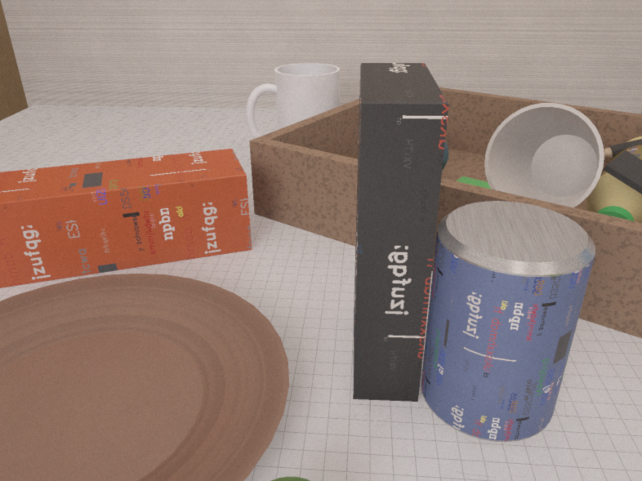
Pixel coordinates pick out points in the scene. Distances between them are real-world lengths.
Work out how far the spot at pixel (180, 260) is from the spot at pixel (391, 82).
26.1 centimetres
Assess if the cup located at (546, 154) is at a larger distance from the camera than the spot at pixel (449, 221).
yes
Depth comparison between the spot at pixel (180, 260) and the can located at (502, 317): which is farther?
the spot at pixel (180, 260)
